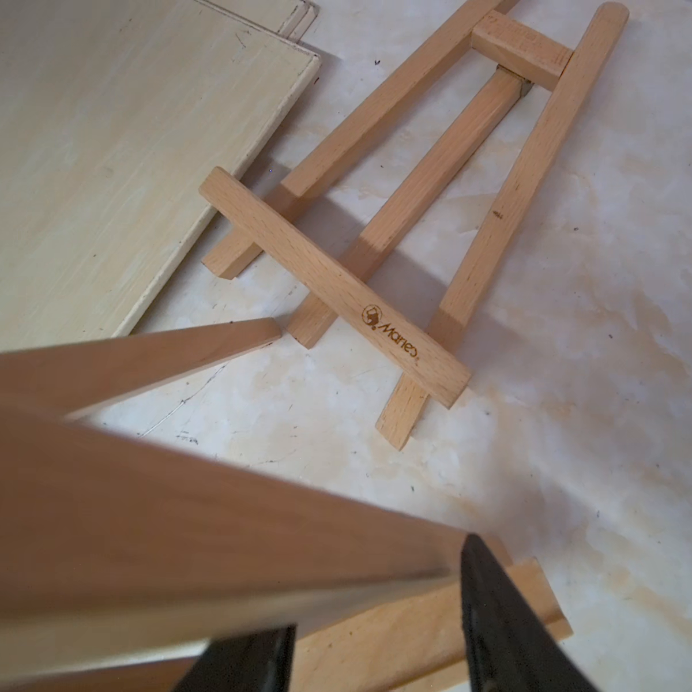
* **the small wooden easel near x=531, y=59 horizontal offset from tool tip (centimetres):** 9.6 to the right
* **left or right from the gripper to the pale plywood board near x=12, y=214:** left
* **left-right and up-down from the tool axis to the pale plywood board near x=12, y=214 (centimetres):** 27.8 to the left / 3.6 up
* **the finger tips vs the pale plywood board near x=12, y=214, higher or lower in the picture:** lower
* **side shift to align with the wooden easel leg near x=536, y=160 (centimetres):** 9.2 to the right
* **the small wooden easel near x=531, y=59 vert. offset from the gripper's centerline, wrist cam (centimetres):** 12.6 up
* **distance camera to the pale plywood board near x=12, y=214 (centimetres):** 29.6
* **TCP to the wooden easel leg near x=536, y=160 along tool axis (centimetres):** 18.2
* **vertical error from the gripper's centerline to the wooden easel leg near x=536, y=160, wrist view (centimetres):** 7.5 up
